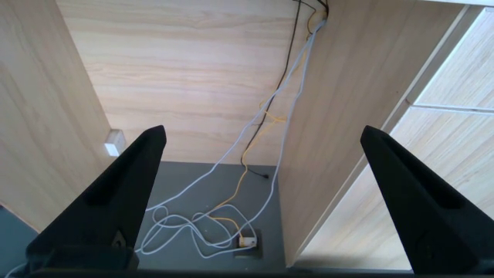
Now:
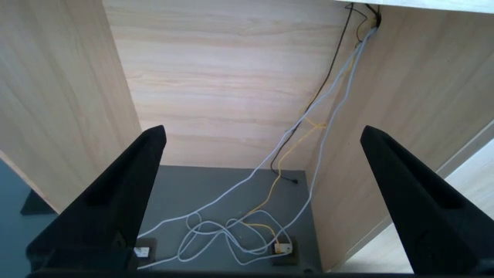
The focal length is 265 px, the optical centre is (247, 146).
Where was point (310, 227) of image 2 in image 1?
[277, 222]
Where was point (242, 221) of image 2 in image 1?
[209, 215]
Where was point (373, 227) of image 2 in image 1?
[318, 219]
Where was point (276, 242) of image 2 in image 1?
[240, 235]
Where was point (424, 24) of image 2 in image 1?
[357, 14]
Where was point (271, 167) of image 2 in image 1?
[241, 163]
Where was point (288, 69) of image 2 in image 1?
[246, 63]
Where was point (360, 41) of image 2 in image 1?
[310, 33]
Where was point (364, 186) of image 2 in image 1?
[314, 178]
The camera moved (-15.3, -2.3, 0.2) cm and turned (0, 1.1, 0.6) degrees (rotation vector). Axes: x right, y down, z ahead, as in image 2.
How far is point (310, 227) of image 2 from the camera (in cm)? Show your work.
In image 1: (277, 222)
Lens distortion: small
Corrected for the turn = (277, 222) rotated by (0, -1.1, -0.6) degrees = (273, 222)
Shift in x = 273 - 310 = -37 px
Pixels from centre = 273 - 247 = 26 px
Depth = (focal length * move right - pixels from centre * move ahead) / shift = (265 * (-15.3) - 26 * 0.2) / (-37) = (-4054.5 - 5.2) / (-37) = -4059.7 / (-37) = 109.7 cm
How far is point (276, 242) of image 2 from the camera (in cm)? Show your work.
In image 1: (240, 235)
Lens distortion: small
Corrected for the turn = (240, 235) rotated by (0, -1.1, -0.6) degrees = (236, 235)
Shift in x = 236 - 276 = -40 px
Pixels from centre = 236 - 247 = -11 px
Depth = (focal length * move right - pixels from centre * move ahead) / shift = (265 * (-15.3) - (-11) * 0.2) / (-40) = (-4054.5 - (-2.2)) / (-40) = -4052.3 / (-40) = 101.3 cm
